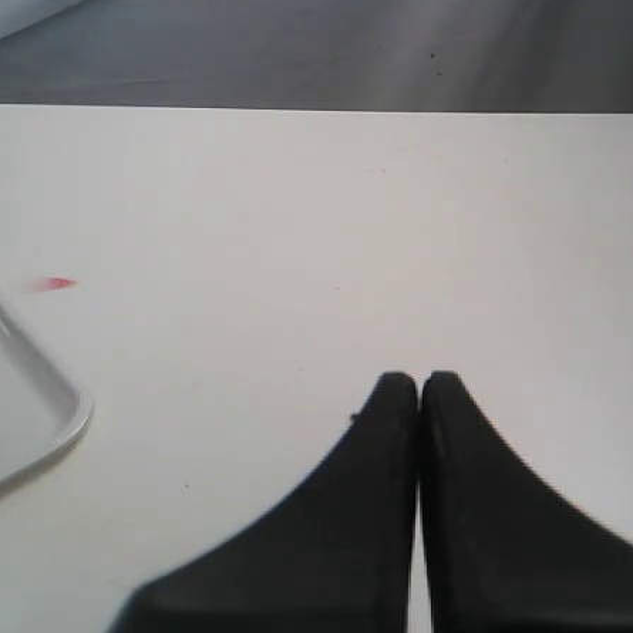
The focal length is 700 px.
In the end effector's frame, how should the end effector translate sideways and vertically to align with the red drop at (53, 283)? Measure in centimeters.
The sideways and vertical offset from the gripper's axis to the red drop at (53, 283) is 23.4 cm left and 10.3 cm down.
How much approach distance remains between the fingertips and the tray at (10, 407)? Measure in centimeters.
23.1 cm ahead.
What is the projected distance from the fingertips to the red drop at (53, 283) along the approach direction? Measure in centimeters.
34.1 cm from the fingertips.
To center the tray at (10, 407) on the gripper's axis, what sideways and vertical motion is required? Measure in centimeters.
In the tool frame, pointing the fingers straight at the tray at (10, 407) calls for a shift of 21.1 cm left and 13.0 cm down.
